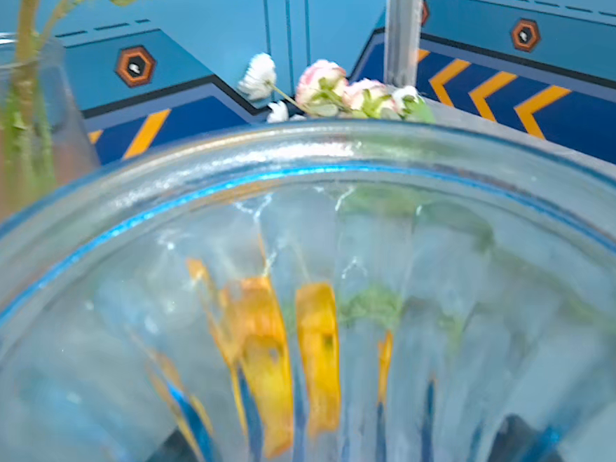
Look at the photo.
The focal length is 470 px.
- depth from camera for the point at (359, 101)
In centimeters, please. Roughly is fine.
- Maybe 61 centimeters.
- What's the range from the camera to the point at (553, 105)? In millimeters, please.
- Depth: 652 millimeters.
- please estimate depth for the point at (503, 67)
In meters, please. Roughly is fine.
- It's roughly 0.69 meters from the lens.
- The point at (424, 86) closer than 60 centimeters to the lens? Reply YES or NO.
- NO
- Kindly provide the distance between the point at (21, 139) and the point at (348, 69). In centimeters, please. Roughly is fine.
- ~56 centimeters
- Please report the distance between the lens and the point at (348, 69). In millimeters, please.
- 771 millimeters or so.
